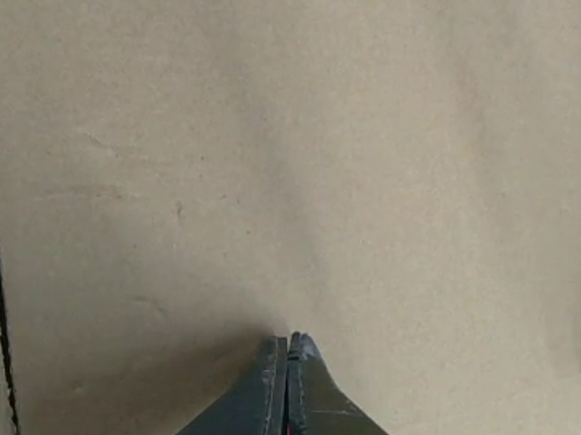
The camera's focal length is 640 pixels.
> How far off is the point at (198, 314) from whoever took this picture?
It's about 5.6 inches away.
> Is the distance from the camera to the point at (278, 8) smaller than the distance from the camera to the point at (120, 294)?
No
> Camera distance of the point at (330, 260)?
Approximately 6.3 inches.
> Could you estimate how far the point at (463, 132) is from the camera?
The depth is 7.2 inches.
